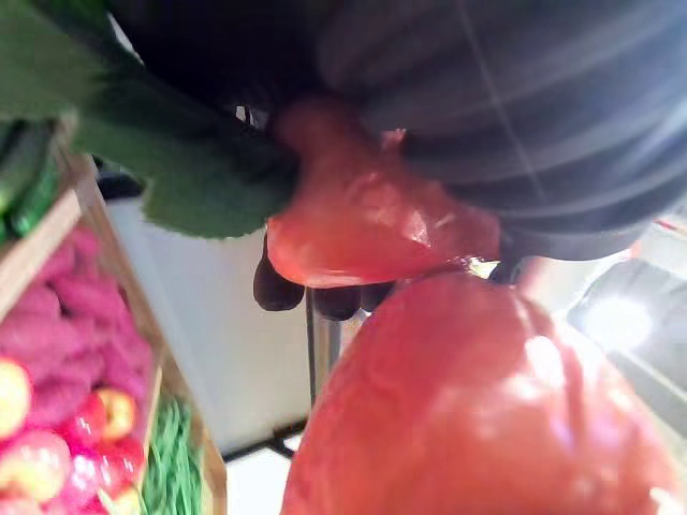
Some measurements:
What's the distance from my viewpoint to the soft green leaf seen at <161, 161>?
0.076 m.
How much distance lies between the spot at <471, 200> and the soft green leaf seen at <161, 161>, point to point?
0.076 m.
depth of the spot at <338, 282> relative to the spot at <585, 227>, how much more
0.031 m.
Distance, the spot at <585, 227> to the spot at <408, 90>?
0.050 m.
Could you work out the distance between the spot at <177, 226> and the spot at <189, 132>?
0.029 m.
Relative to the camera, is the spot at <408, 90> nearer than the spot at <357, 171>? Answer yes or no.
Yes.
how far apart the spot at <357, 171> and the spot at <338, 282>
0.036 m.
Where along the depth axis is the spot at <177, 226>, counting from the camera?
0.091 m.
